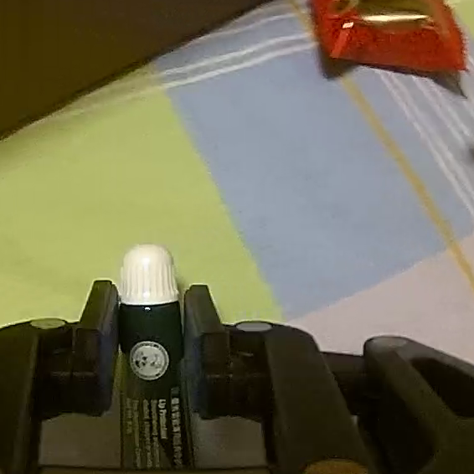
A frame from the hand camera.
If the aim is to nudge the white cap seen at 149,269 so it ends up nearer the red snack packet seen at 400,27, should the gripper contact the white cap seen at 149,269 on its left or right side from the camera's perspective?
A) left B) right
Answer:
A
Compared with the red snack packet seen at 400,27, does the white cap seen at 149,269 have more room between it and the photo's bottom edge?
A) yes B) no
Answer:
B
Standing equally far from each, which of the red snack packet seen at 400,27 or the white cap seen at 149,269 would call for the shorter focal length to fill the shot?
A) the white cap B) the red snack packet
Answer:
B
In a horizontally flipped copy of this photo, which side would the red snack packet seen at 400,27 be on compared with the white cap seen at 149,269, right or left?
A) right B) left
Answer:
B
